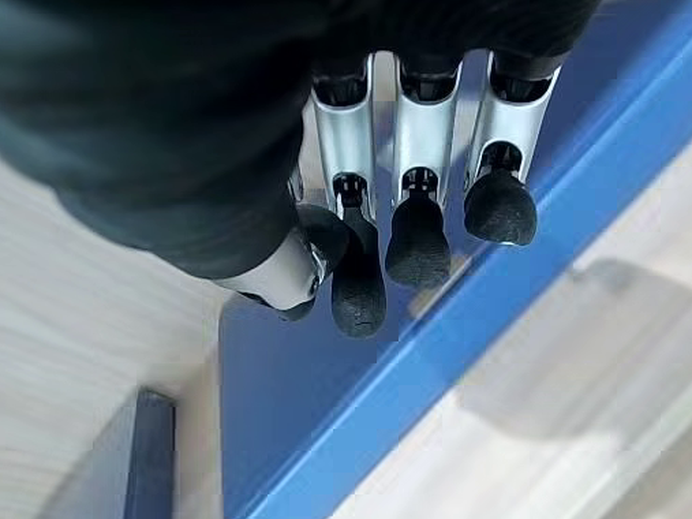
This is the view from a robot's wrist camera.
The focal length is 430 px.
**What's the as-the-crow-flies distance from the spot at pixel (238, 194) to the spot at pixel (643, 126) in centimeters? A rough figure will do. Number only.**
21

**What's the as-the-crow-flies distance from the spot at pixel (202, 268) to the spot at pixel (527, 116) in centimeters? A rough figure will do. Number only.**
9

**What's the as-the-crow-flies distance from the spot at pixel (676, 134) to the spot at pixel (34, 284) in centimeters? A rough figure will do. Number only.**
46

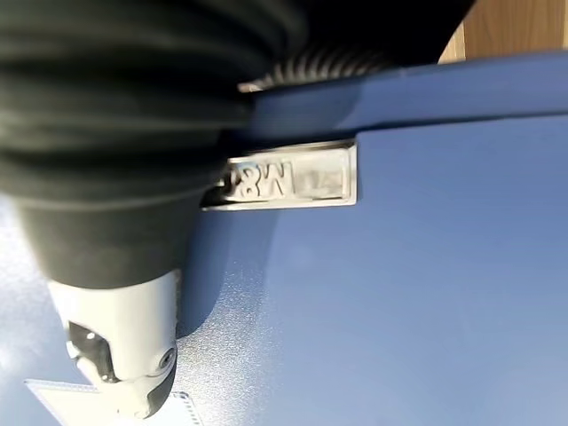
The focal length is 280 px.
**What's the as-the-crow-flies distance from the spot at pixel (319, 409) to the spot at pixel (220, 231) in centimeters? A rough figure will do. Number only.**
10

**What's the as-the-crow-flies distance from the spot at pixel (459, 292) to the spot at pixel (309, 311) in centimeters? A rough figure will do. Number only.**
7

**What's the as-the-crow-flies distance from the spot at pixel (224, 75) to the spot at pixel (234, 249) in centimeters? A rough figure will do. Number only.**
6

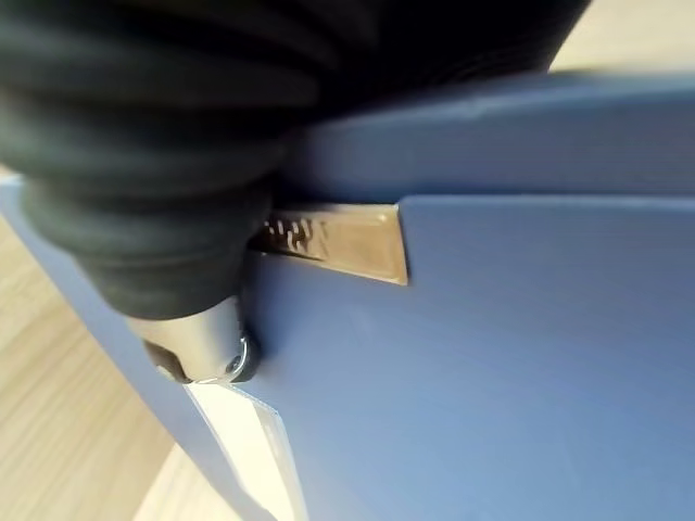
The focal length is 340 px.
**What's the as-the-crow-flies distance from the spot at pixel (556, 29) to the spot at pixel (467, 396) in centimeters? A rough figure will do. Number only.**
7

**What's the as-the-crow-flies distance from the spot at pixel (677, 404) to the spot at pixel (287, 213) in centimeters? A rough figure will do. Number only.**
7

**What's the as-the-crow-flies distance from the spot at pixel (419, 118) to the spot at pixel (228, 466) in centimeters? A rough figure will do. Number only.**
21

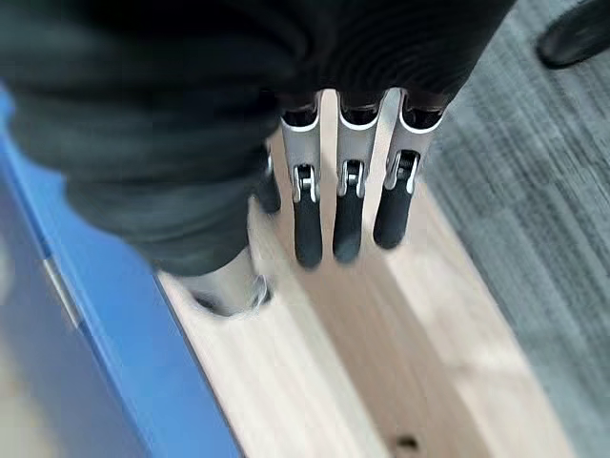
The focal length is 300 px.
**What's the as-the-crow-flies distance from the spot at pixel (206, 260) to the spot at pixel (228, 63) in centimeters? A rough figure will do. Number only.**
5

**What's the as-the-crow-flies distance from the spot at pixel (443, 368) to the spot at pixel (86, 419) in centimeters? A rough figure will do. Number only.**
33

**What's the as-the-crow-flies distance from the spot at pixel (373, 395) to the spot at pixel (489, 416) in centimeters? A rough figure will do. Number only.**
8

